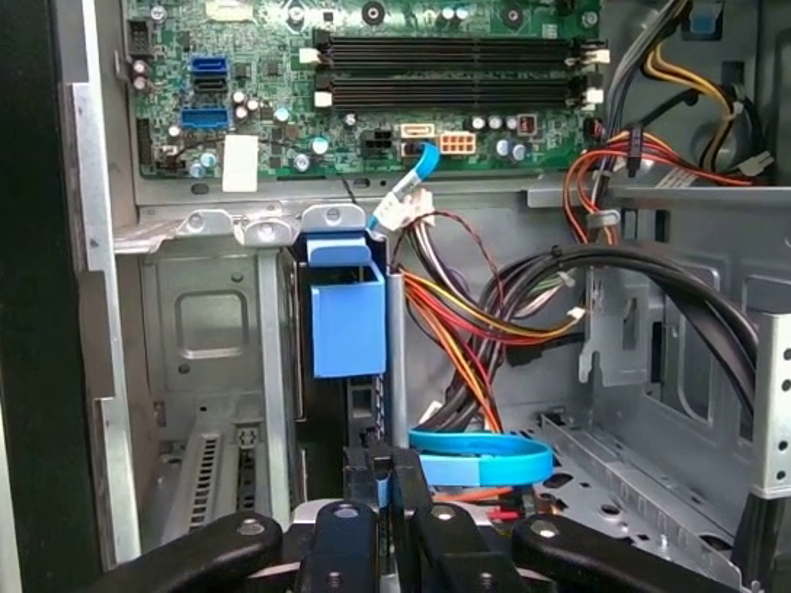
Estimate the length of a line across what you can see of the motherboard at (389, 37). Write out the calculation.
Actual span ≈ 24.2 cm
Edges: (125, 37), (595, 37)
Span in the image = 595 - 125 = 470 px
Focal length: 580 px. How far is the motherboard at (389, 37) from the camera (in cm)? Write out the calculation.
Depth = focal length × actual span / span in the image = 580 × 24.2 / 470 = 29.9 cm
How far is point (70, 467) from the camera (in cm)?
13.7
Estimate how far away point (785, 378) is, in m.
0.179
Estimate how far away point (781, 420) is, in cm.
18.0
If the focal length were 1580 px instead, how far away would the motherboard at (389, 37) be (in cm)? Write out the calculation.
Depth = focal length × actual span / span in the image = 1580 × 24.2 / 470 = 81.4 cm
